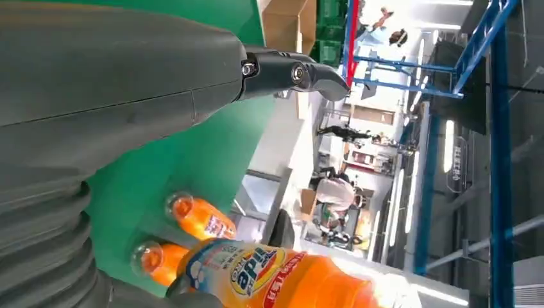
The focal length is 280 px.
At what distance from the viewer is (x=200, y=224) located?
23.44 inches

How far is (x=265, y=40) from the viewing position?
87.3 centimetres

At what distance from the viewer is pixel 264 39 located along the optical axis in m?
0.86

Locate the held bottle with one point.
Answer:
(276, 279)
